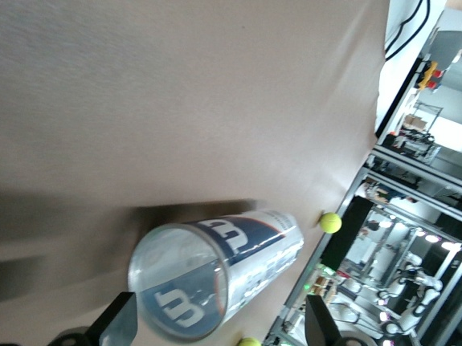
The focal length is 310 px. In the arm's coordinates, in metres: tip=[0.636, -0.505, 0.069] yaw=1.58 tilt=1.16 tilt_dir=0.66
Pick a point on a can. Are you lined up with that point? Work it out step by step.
Can: at (194, 272)
Spot straight below the gripper: (125, 244)
Error right in the picture ≈ 0.020 m
Error up in the picture ≈ -0.034 m
Picture right, in the arm's axes = (cos(yaw), sin(yaw)) = (cos(1.58), sin(1.58)) = (-0.009, 1.000)
Picture up, in the arm's axes = (-sin(yaw), cos(yaw)) = (-1.000, -0.009)
Move = error right × picture right + error up × picture up = 0.020 × (-0.009, 1.000) + (-0.034) × (-1.000, -0.009) = (0.034, 0.020) m
New position = tip + move = (0.636, -0.505) + (0.034, 0.020) = (0.670, -0.485) m
Length of the move = √(0.034² + 0.020²) = 0.039 m
Lined up (within 0.02 m)? 0.039 ≥ 0.02, so no
